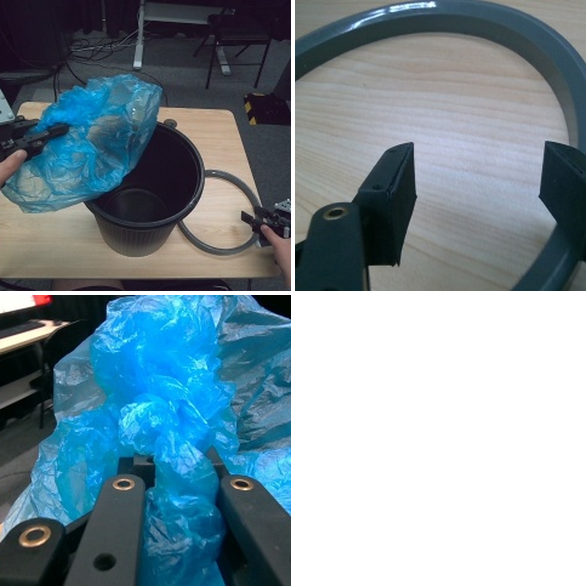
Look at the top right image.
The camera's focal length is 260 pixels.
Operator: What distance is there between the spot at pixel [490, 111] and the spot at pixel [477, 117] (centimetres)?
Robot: roughly 0.9 centimetres
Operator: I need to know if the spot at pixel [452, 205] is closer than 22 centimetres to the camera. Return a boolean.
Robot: true
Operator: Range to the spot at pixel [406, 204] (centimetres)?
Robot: It's about 8.7 centimetres away.
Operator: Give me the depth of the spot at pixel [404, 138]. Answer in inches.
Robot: About 6.4 inches.
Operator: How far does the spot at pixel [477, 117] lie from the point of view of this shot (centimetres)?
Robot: Roughly 16.0 centimetres from the viewpoint.
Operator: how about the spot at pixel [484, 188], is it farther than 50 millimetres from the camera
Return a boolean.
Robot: true
